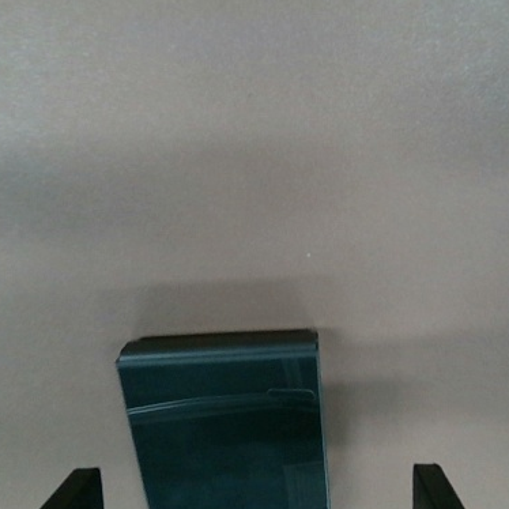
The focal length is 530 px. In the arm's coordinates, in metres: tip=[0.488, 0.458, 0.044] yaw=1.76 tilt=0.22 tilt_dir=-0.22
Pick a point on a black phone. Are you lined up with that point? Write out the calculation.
Black phone: at (226, 425)
Spot straight below the gripper: (267, 433)
Error right in the picture ≈ -0.015 m
Error up in the picture ≈ 0.004 m
Picture right, in the arm's axes = (cos(yaw), sin(yaw)) = (cos(1.76), sin(1.76)) = (-0.188, 0.982)
Picture up, in the arm's axes = (-sin(yaw), cos(yaw)) = (-0.982, -0.188)
Move = error right · picture right + error up · picture up = -0.015 · (-0.188, 0.982) + 0.004 · (-0.982, -0.188) = (-0.001, -0.015) m
New position = tip + move = (0.488, 0.458) + (-0.001, -0.015) = (0.487, 0.443) m
Length of the move = √((-0.001)² + (-0.015)²) = 0.015 m
Lined up (within 0.02 m)? 0.015 < 0.02, so yes
